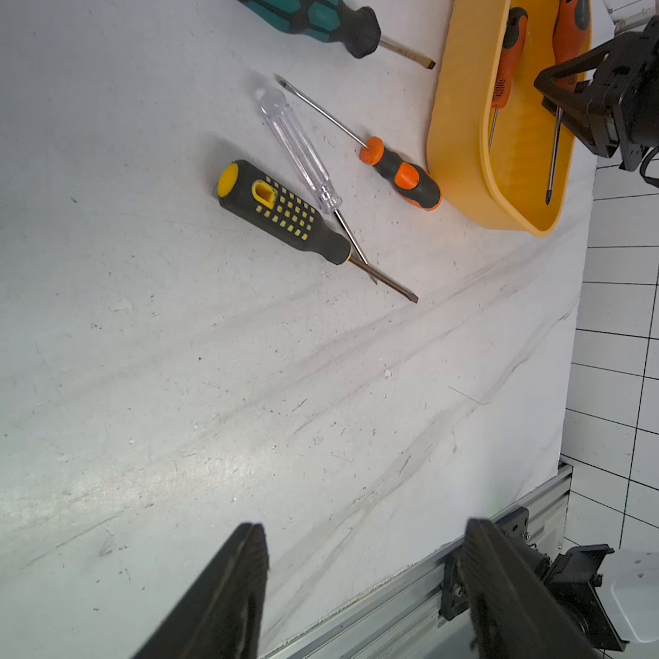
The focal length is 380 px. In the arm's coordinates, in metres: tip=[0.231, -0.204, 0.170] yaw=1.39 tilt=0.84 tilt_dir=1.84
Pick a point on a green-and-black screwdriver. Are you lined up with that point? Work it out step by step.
Green-and-black screwdriver: at (300, 7)
Where the gripper would land if lowered vertically: (149, 390)
Error right in the image ~ 0.079 m
Error up in the image ~ 0.190 m
Image right, in the arm's axes = (cos(yaw), sin(yaw)) = (cos(1.39), sin(1.39)) = (0.180, 0.984)
Image up, in the arm's axes = (-sin(yaw), cos(yaw)) = (-0.984, 0.180)
Move = error right * image right + error up * image up = 0.079 * (0.180, 0.984) + 0.190 * (-0.984, 0.180) = (-0.173, 0.112) m
Target = tip + move = (0.231, -0.204) + (-0.173, 0.112) = (0.058, -0.092) m
Distance to move = sqrt((-0.173)**2 + 0.112**2) = 0.206 m
Lined up (within 0.02 m)? 0.206 >= 0.02, so no
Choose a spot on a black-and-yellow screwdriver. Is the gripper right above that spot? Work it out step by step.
Black-and-yellow screwdriver: at (254, 196)
Where the gripper would land if lowered vertically: (149, 390)
Error right in the image ~ 0.049 m
Error up in the image ~ 0.094 m
Image right, in the arm's axes = (cos(yaw), sin(yaw)) = (cos(1.39), sin(1.39)) = (0.180, 0.984)
Image up, in the arm's axes = (-sin(yaw), cos(yaw)) = (-0.984, 0.180)
Move = error right * image right + error up * image up = 0.049 * (0.180, 0.984) + 0.094 * (-0.984, 0.180) = (-0.084, 0.065) m
Target = tip + move = (0.231, -0.204) + (-0.084, 0.065) = (0.147, -0.139) m
Distance to move = sqrt((-0.084)**2 + 0.065**2) = 0.106 m
Lined up (within 0.02 m)? 0.106 >= 0.02, so no
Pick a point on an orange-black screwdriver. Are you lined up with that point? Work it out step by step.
Orange-black screwdriver: at (516, 49)
Where the gripper would land if lowered vertically: (149, 390)
Error right in the image ~ 0.326 m
Error up in the image ~ 0.248 m
Image right, in the arm's axes = (cos(yaw), sin(yaw)) = (cos(1.39), sin(1.39)) = (0.180, 0.984)
Image up, in the arm's axes = (-sin(yaw), cos(yaw)) = (-0.984, 0.180)
Move = error right * image right + error up * image up = 0.326 * (0.180, 0.984) + 0.248 * (-0.984, 0.180) = (-0.185, 0.365) m
Target = tip + move = (0.231, -0.204) + (-0.185, 0.365) = (0.046, 0.161) m
Distance to move = sqrt((-0.185)**2 + 0.365**2) = 0.409 m
Lined up (within 0.02 m)? 0.409 >= 0.02, so no
